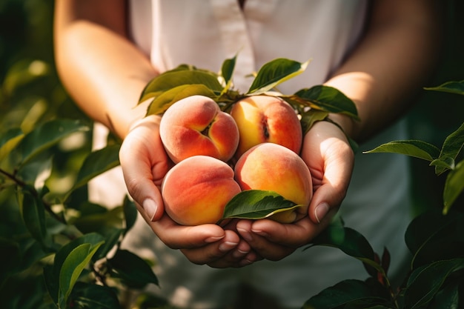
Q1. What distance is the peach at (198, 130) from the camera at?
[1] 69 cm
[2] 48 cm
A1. 1

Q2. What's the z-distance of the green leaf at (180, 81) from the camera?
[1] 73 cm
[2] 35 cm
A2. 1

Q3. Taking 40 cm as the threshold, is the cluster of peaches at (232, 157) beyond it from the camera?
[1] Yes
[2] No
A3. 1

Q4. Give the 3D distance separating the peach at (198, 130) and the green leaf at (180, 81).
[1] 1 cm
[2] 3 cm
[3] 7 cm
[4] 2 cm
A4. 3

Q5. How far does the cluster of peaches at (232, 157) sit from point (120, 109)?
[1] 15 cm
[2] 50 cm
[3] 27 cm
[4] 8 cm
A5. 1

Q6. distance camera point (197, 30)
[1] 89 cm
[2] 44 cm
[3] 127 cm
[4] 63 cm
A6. 1

